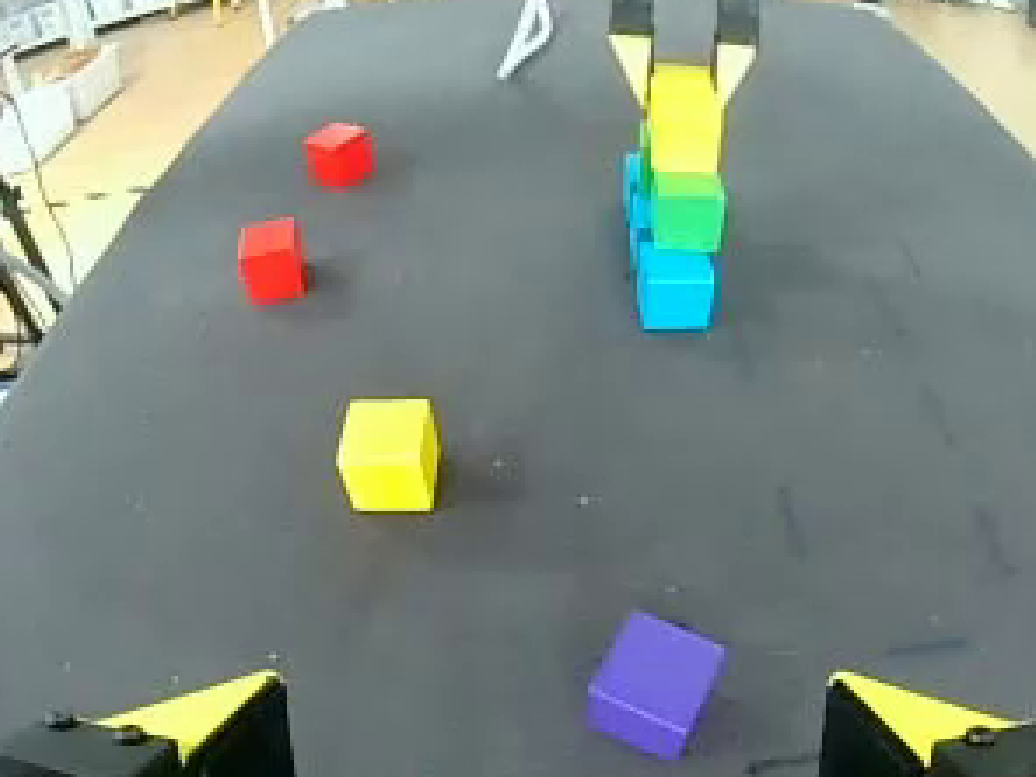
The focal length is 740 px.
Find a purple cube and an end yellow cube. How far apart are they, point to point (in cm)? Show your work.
Purple cube: pixel (656, 677), depth ~ 19.3 cm
End yellow cube: pixel (393, 449), depth ~ 24.9 cm
Offset across the image ~ 10.4 cm
Depth offset = 24.9 - 19.3 = 5.6 cm
Straight-line distance = sqrt(offset across the image**2 + depth offset**2) = sqrt(10.4**2 + 5.6**2) = 11.8 cm
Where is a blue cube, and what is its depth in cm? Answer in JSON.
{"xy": [673, 278], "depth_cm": 31.9}
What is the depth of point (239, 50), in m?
2.700
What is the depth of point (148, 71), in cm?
269.9
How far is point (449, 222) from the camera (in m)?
0.400
